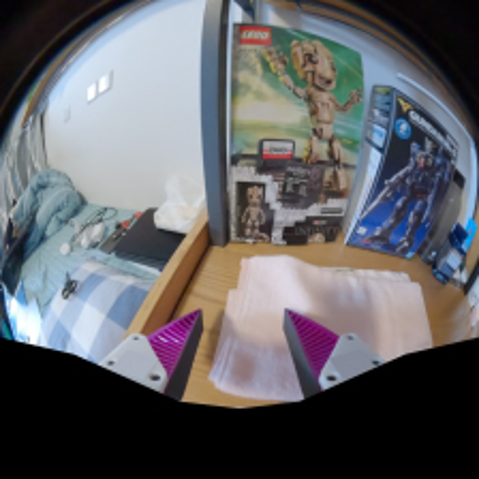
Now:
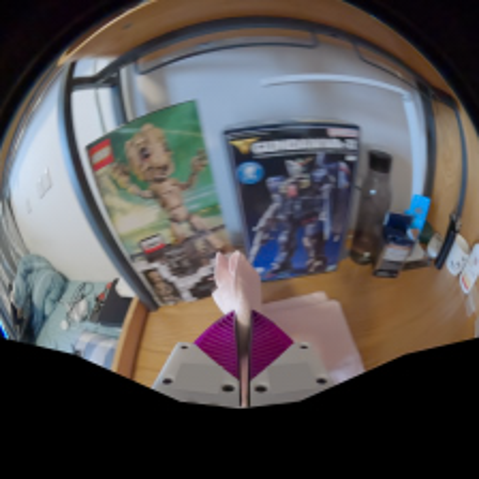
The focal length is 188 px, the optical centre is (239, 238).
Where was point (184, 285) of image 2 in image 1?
[283, 220]
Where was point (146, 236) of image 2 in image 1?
[274, 137]
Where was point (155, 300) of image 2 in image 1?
[230, 230]
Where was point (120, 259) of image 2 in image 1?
[221, 156]
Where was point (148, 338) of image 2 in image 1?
[206, 281]
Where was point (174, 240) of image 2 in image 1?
[306, 156]
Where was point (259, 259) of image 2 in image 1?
[369, 218]
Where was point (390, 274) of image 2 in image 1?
[443, 279]
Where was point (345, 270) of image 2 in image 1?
[416, 262]
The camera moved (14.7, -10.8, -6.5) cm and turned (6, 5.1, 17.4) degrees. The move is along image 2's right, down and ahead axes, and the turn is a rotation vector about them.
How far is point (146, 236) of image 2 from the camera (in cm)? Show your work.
In image 1: (274, 137)
Lens distortion: too large to triangulate
Estimated depth ~ 29.1 cm
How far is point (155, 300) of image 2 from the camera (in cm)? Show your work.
In image 1: (230, 230)
Lens distortion: too large to triangulate
Estimated depth ~ 37.1 cm
